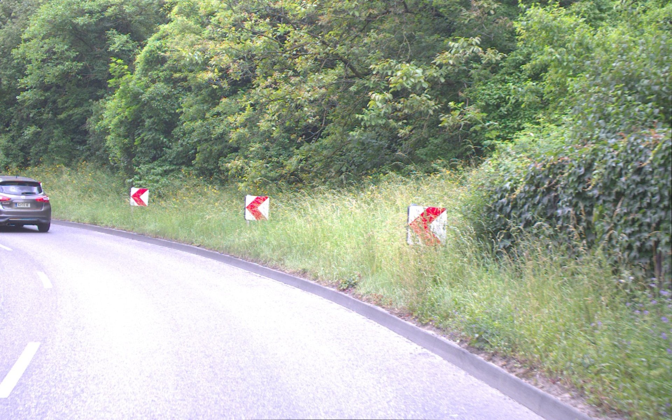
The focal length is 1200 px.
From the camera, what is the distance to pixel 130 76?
4746 cm

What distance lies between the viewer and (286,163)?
32264 millimetres

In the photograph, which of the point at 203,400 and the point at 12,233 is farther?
the point at 12,233

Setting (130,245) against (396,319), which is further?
(130,245)

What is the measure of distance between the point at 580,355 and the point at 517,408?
58cm

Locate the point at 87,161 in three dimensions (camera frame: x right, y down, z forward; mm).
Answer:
(-9862, -1763, 47978)

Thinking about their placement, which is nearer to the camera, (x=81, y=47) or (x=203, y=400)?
(x=203, y=400)

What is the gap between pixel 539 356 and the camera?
882 centimetres

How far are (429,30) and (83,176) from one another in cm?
2177

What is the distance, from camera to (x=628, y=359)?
7579 mm

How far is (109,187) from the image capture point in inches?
1649

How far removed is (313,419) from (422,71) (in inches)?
598

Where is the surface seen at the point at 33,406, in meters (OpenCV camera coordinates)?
(-2.11, 1.40, 8.43)

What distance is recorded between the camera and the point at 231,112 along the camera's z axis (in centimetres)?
3286

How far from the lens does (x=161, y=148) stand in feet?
129

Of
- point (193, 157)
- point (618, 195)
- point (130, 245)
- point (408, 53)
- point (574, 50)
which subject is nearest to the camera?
point (618, 195)

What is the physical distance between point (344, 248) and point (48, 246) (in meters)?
11.0

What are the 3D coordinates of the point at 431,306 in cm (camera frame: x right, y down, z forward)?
(102, 105, 1256)

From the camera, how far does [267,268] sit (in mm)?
20502

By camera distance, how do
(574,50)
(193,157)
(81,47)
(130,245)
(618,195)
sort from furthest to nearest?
1. (81,47)
2. (193,157)
3. (130,245)
4. (574,50)
5. (618,195)

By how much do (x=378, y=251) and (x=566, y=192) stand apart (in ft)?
13.7

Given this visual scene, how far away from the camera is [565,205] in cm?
1197

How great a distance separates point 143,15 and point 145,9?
7.39ft
